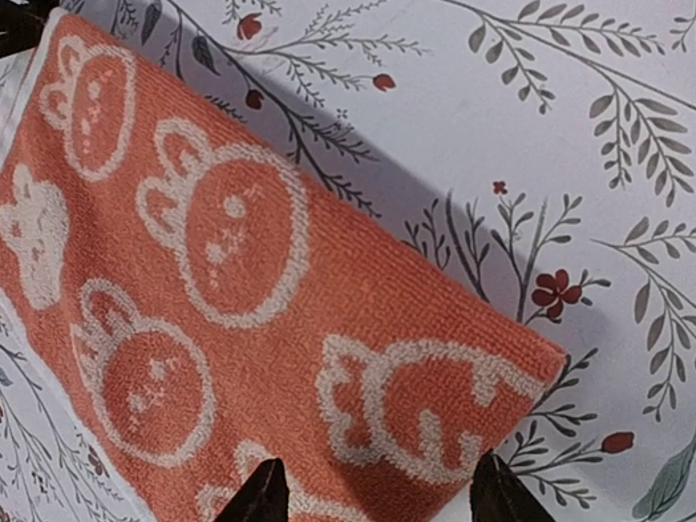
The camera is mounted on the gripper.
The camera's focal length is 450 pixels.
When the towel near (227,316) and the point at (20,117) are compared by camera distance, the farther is the point at (20,117).
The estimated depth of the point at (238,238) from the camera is 4.7 inches.
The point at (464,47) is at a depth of 4.9 inches.
